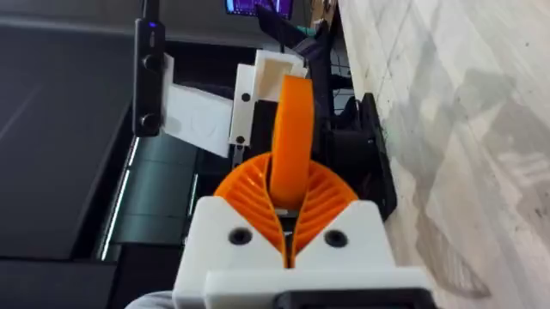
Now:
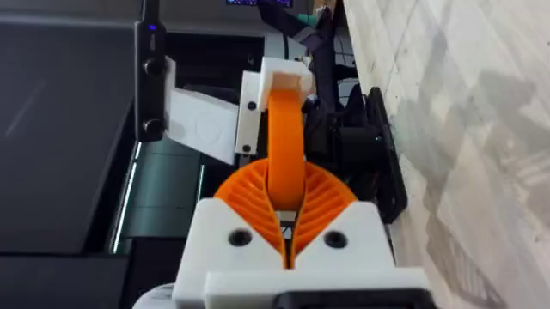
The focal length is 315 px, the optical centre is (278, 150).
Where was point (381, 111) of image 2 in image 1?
[374, 115]
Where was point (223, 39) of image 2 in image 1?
[221, 50]
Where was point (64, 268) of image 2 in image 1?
[51, 273]
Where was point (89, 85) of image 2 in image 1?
[86, 90]
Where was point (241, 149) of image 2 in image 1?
[235, 141]
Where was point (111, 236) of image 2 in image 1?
[100, 243]
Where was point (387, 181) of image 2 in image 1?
[377, 183]
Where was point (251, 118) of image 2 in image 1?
[245, 109]
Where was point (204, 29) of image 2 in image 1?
[203, 39]
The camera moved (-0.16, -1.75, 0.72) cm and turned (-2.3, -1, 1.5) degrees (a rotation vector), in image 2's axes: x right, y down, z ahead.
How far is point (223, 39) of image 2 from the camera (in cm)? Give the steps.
Same point in image 1: (221, 50)
Lens distortion: small
Corrected for the turn = (221, 50) rotated by (2.3, 1, -1.5) degrees = (223, 38)
Disparity in y = 38 − 39 = -1 px, too small to triangulate
Depth by eye ≈ 298.2 cm
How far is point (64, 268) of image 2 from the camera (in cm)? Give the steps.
Same point in image 1: (51, 273)
Lens distortion: small
Corrected for the turn = (51, 273) rotated by (2.3, 1, -1.5) degrees = (66, 263)
Disparity in y = 263 − 268 = -5 px, too small to triangulate
Depth by eye ≈ 161.5 cm
